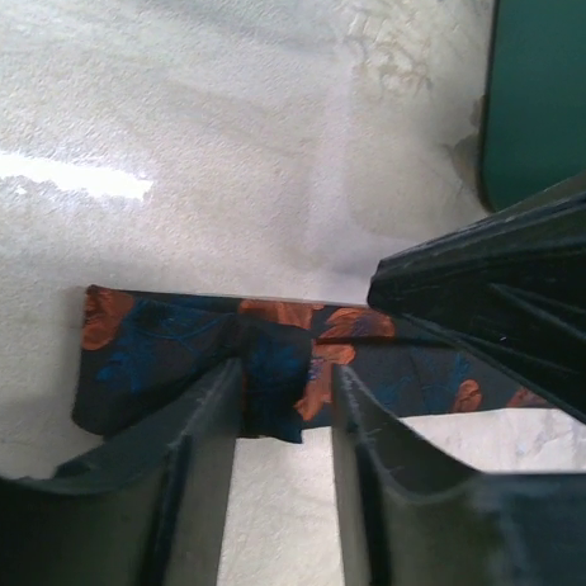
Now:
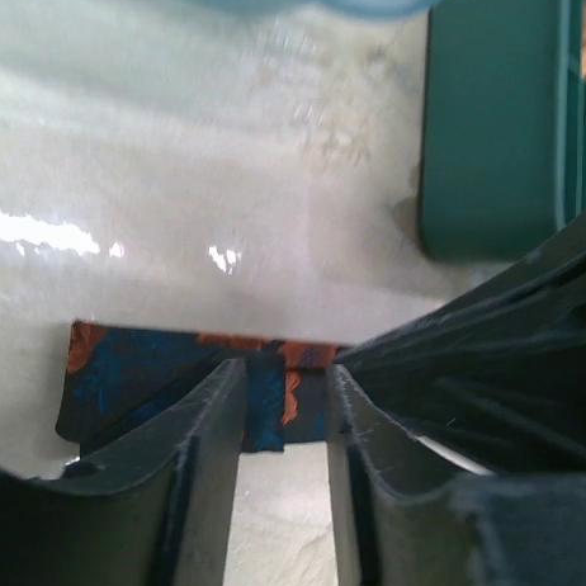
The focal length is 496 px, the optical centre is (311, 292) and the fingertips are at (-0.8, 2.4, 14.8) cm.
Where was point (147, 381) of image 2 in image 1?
[182, 358]
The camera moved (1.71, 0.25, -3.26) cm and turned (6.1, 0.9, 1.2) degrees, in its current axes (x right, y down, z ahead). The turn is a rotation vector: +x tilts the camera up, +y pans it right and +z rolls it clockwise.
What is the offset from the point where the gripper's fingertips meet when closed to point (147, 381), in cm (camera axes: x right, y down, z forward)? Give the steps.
Same point in image 1: (182, 358)
Lens distortion: small
With the camera's turn undone = (182, 358) rotated by (-6.1, -0.9, -1.2) degrees = (173, 416)
Parallax in y = 416 - 381 = 35 px
Pixels from centre = 416 - 292 = 124 px
Depth = (focal length * move down - pixels from centre * move ahead) / parallax = (496 * 0.25 - 124 * (-3.26)) / 35 = (124 - (-404.24)) / 35 = 528.24 / 35 = 15.1 cm
Right of the camera = (x - centre x) * depth / focal length = (147 - 311) * 15.1 / 496 = -5.0 cm
Down from the camera = (y - centre y) * depth / focal length = (381 - 292) * 15.1 / 496 = 2.7 cm
From the fingertips = (right, down, depth) - fingertips = (-5.0, 2.7, 15.1) - (-0.8, 2.4, 14.8) = (-4.2, 0.3, 0.3) cm
Between the fingers? maybe
